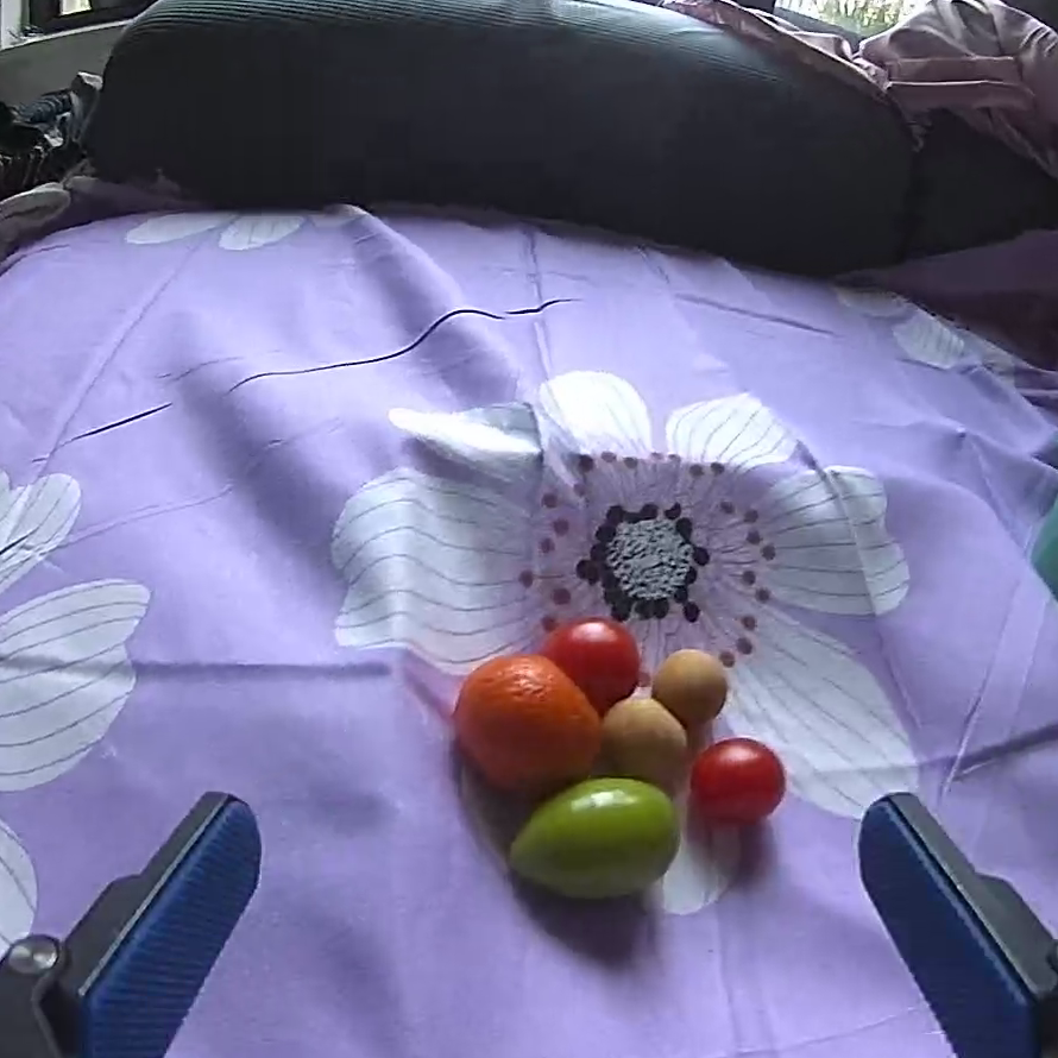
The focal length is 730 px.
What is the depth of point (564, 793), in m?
0.187
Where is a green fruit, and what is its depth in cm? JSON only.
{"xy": [596, 838], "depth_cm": 17.7}
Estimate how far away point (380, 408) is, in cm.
29.4
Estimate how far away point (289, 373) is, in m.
0.315
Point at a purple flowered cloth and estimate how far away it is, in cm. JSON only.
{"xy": [199, 507], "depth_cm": 25.7}
